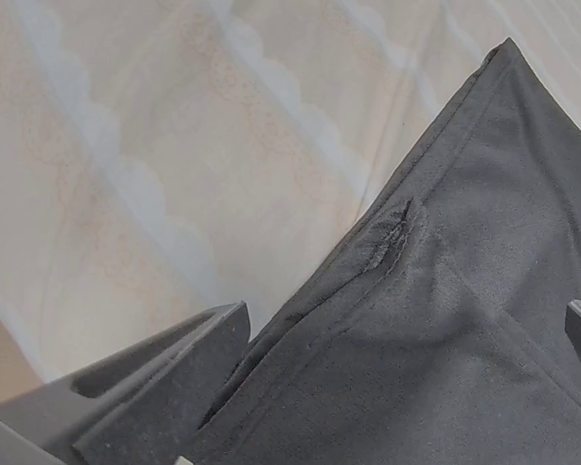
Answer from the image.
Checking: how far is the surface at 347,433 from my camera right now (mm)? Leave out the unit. 129
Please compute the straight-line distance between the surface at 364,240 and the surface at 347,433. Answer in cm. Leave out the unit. 7.7
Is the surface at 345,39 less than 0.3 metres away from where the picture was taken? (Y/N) Y
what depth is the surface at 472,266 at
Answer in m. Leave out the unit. 0.160
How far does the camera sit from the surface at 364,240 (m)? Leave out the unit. 0.146
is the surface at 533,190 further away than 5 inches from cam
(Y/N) Y
